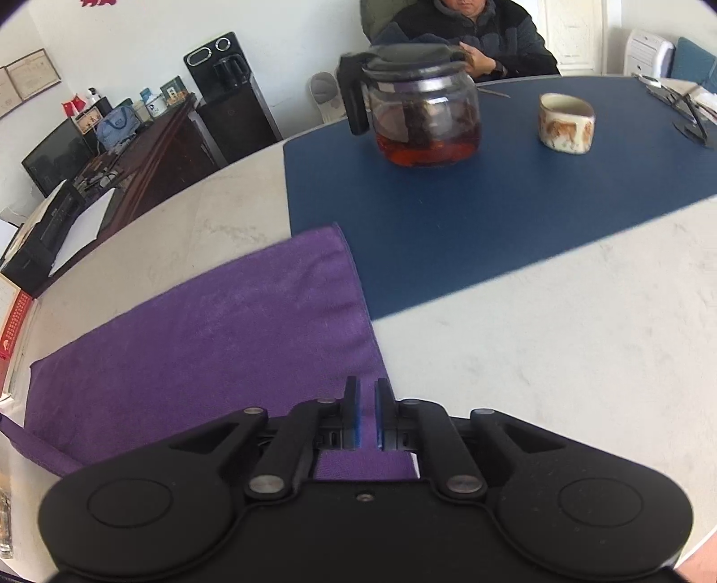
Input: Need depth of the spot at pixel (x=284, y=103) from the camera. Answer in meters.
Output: 1.652
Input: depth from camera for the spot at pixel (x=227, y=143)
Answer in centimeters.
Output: 151.0
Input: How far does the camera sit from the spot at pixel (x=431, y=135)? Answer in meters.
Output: 0.322
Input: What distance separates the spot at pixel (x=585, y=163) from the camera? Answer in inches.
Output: 12.5
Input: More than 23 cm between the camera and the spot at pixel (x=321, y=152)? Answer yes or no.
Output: yes
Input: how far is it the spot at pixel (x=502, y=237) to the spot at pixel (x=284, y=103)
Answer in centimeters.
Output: 188.3
